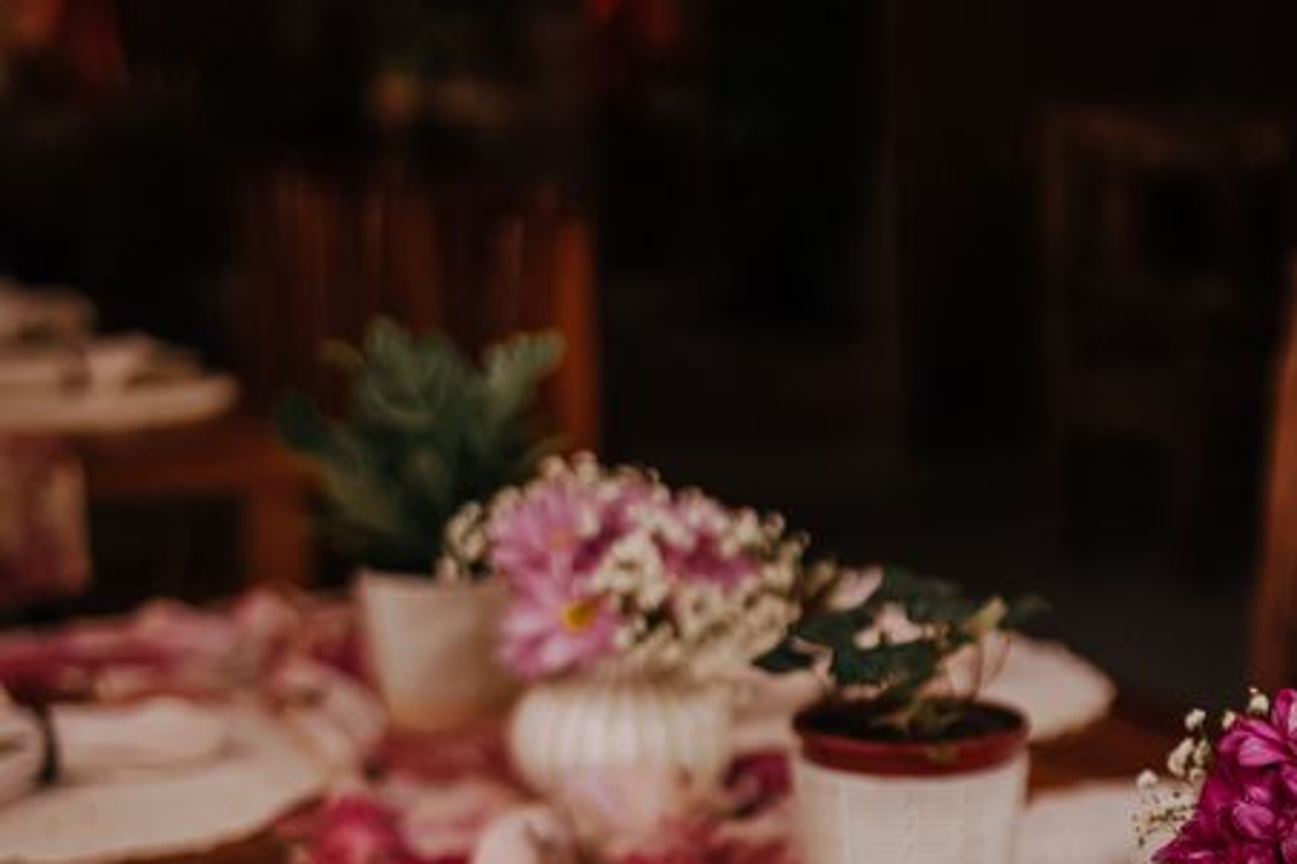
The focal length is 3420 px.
The estimate for the length of the green potted plant @ (411, 500) is 0.19 m.
Measured point to point, the white crochet doily @ (1014, 684) and the green potted plant @ (411, 500) are 0.32 m apart.
